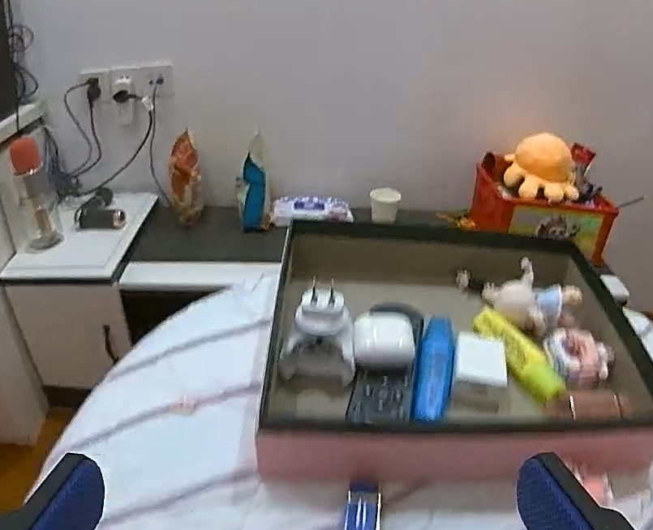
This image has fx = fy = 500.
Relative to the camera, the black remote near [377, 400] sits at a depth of 32.4 centimetres.
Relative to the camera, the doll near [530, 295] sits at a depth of 39.2 centimetres.
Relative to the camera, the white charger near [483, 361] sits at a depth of 34.6 centimetres.
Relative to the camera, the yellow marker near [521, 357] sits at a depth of 36.0 centimetres.
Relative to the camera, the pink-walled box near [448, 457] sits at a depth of 27.3 centimetres.
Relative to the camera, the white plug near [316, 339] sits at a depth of 34.1 centimetres.
